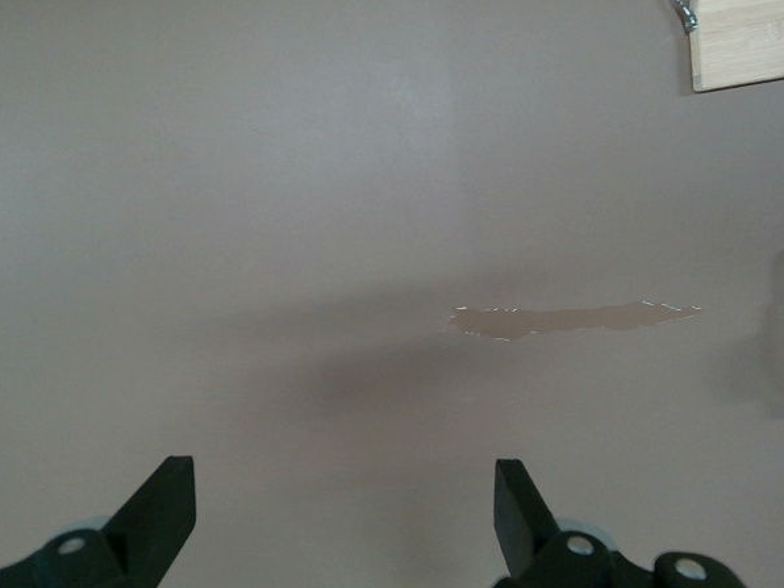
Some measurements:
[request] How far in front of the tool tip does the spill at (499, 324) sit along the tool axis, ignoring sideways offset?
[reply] About 0.411 m.
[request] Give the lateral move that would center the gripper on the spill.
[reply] Maybe 0.145 m to the right.
